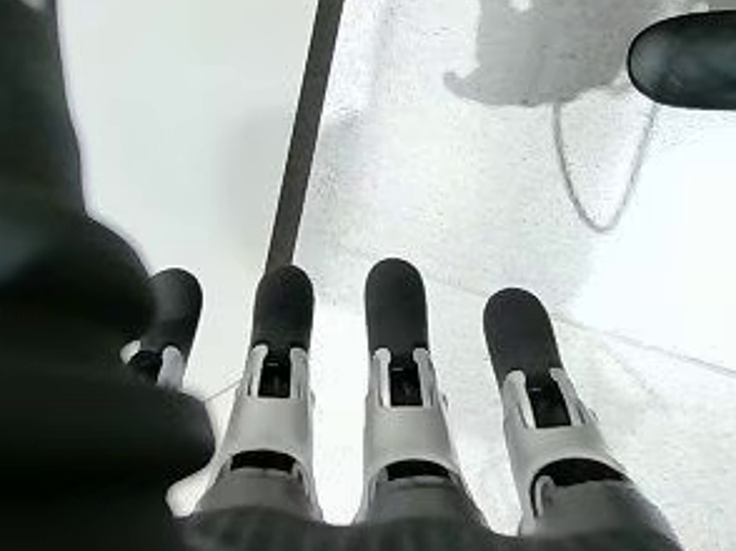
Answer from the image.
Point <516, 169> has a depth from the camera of 621 millimetres.
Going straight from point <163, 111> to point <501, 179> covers 289 millimetres.
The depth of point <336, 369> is 688 millimetres.
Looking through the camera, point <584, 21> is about 588 millimetres away.
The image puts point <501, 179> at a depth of 626 millimetres.
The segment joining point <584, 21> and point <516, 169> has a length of 122 millimetres.
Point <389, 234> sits 655 millimetres from the camera.
